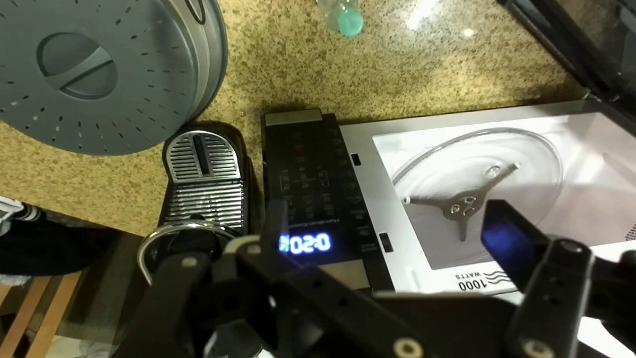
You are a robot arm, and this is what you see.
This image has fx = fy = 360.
the microwave at (x=368, y=184) distance to camera: 16.3 in.
the lit display at (x=308, y=242) observed depth: 12.4 in.
the spot at (x=267, y=201) z distance from camera: 14.1 in.
the spot at (x=611, y=20) depth from viewpoint: 17.9 in.
depth to the spot at (x=14, y=297): 32.9 in.
the spot at (x=570, y=96) or the spot at (x=231, y=84) farther away: The spot at (x=570, y=96).
